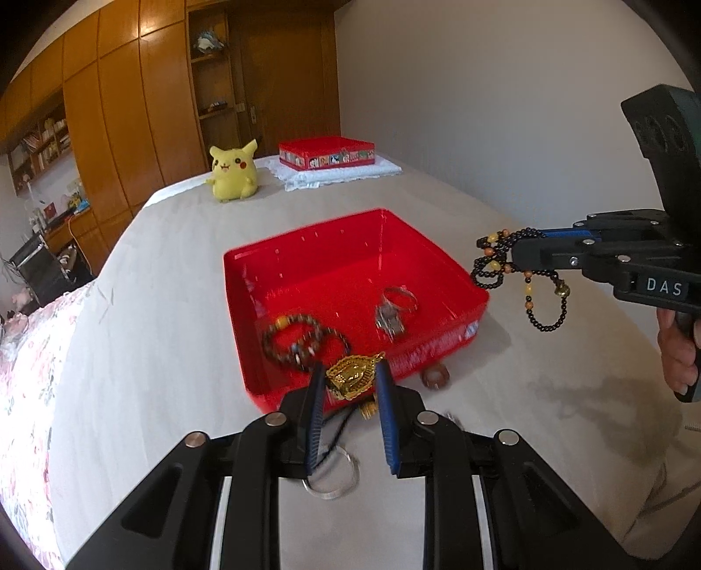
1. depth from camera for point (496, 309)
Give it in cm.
32.2 centimetres
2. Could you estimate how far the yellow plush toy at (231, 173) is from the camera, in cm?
56.5 centimetres
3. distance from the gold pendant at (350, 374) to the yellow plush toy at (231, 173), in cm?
63.5 centimetres
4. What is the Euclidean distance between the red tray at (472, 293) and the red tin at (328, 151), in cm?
60.7 centimetres
